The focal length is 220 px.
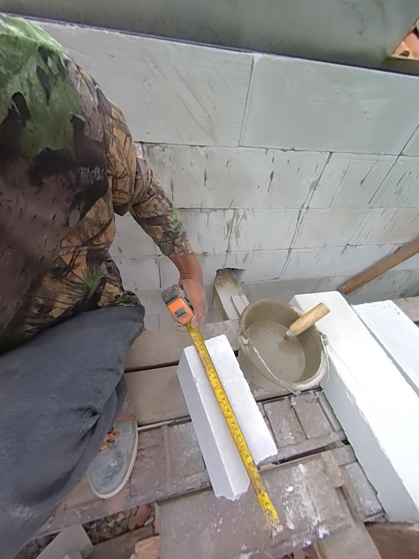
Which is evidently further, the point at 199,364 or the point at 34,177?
the point at 199,364

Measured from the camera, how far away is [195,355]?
0.450 metres

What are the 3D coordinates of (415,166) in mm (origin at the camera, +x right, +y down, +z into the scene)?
(783, -431, 841)

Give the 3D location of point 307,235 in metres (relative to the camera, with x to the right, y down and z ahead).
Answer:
(0.446, -0.199, 1.002)

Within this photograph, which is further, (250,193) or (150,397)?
(250,193)

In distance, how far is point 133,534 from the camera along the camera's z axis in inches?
64.29

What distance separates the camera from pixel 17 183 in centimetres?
14.2

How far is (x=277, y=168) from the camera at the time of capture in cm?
74.3

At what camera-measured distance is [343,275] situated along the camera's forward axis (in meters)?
1.264

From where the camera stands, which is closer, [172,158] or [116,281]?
[116,281]

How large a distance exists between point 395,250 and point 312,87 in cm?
97.1

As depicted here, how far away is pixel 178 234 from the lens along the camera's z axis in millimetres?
449

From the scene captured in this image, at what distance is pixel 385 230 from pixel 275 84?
34.35 inches

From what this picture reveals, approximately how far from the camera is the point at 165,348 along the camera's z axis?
680 millimetres

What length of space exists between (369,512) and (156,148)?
105.2 centimetres

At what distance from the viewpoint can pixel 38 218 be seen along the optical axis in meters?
0.158

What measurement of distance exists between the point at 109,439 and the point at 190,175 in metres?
0.725

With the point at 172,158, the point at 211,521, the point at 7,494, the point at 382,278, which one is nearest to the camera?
the point at 7,494

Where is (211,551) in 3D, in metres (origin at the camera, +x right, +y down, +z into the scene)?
(0.004, 0.534, 0.434)

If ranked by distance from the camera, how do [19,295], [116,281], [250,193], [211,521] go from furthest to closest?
[250,193], [211,521], [116,281], [19,295]

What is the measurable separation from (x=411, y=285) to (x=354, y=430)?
4.664 feet

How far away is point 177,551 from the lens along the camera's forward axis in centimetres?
42.8

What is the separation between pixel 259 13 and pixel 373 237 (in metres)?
0.983
